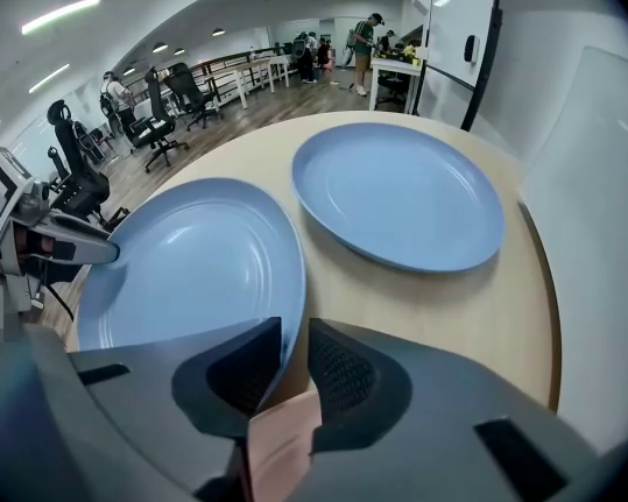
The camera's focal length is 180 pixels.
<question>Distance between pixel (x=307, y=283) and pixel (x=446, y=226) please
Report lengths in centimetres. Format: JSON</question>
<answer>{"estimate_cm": 15.1}</answer>
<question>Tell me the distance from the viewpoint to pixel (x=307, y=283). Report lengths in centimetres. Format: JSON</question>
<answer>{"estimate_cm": 14.6}</answer>
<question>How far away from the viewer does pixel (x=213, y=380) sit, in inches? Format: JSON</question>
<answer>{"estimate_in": 2.0}</answer>
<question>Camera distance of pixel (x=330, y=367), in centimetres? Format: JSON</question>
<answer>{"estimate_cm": 8.2}</answer>
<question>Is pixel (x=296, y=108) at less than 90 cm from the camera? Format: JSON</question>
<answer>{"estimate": false}</answer>
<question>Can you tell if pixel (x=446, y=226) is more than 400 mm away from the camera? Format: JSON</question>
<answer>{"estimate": false}</answer>
